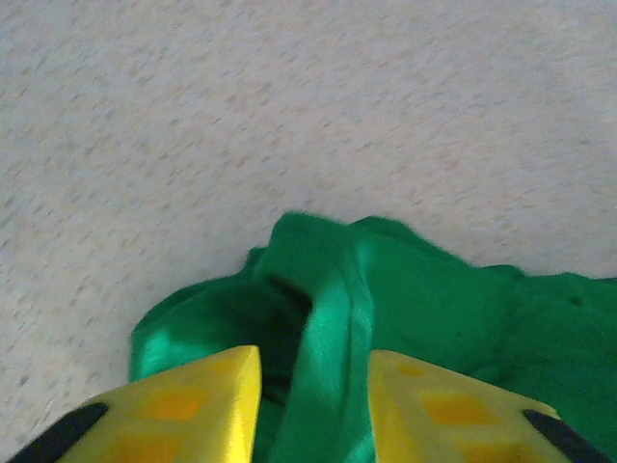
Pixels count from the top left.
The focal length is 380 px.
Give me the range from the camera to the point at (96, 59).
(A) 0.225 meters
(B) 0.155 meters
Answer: A
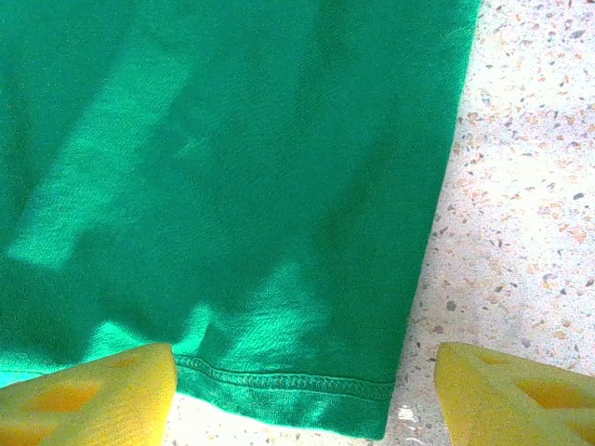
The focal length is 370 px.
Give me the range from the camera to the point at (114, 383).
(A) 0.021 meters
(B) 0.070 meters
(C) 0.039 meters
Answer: B
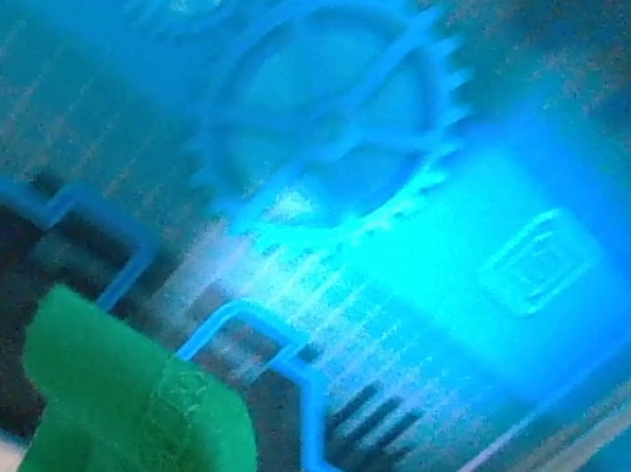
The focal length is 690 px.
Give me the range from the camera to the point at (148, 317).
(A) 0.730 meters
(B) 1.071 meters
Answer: A
